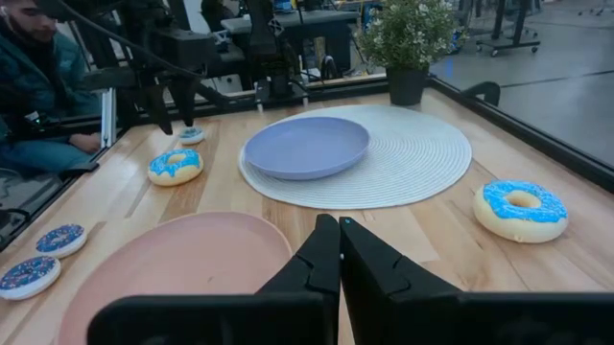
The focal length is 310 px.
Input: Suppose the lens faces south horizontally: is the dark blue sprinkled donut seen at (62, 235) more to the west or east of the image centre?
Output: East
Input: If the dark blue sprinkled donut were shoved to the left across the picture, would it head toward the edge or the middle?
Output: The edge
